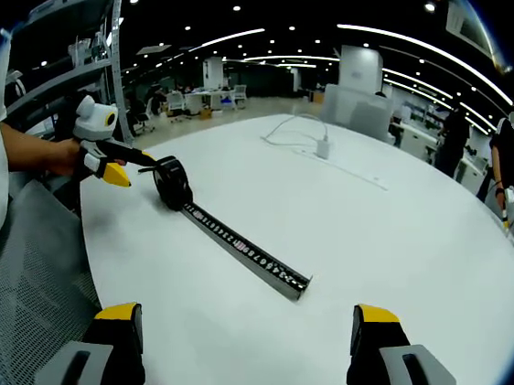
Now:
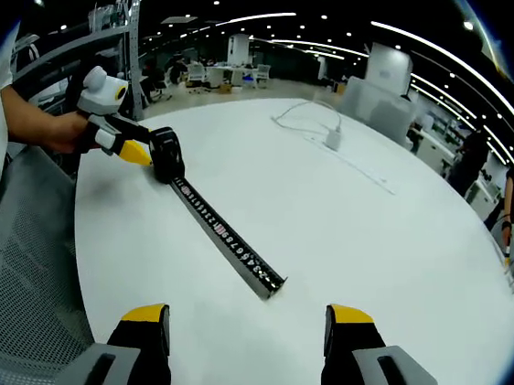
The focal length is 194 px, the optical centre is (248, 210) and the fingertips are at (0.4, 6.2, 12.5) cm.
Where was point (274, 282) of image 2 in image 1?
[301, 283]
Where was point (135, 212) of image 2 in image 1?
[149, 239]
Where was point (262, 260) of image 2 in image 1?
[285, 266]
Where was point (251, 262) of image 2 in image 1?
[276, 269]
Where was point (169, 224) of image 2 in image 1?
[186, 247]
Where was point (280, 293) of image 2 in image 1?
[307, 292]
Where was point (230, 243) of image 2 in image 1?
[252, 256]
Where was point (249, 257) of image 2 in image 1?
[273, 265]
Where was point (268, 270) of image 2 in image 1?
[293, 273]
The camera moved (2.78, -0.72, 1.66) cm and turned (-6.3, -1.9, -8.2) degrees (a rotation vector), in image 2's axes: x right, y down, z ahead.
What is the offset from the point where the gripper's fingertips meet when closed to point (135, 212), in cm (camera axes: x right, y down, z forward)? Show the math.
In image 1: (149, 239)
Lens distortion: too large to triangulate
Depth ≈ 25.1 cm
Right of the camera ≈ -16.5 cm
Down from the camera ≈ 0.3 cm
From the fingertips = (right, down, depth) - fingertips = (-16.5, 0.3, 25.1) - (0.4, 6.2, 12.5) = (-16.9, -5.9, 12.6) cm
If I closed now, would that point be between the fingertips? no
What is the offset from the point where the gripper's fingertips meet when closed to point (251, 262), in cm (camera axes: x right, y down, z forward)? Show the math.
In image 1: (276, 269)
Lens distortion: small
Corrected for the turn = (276, 269) rotated by (6.3, 1.9, 8.2) degrees = (275, 250)
Disparity in x = 275 - 251 = 24 px
Pixels from centre = 275 - 248 = 27 px
Depth = (focal length · move right - pixels from centre · move ahead) / disparity = (194 · 2.78 - 27 · 1.66) / 24 = (539.32 - 44.82) / 24 = 494.5 / 24 = 20.6 cm
Right of the camera = (x - centre x) · depth / focal length = (251 - 248) · 20.6 / 194 = 0.3 cm
Down from the camera = (y - centre y) · depth / focal length = (262 - 210) · 20.6 / 194 = 5.5 cm
From the fingertips = (right, down, depth) - fingertips = (0.3, 5.5, 20.6) - (0.4, 6.2, 12.5) = (-0.1, -0.7, 8.1) cm
If I closed now, would that point be between the fingertips? no
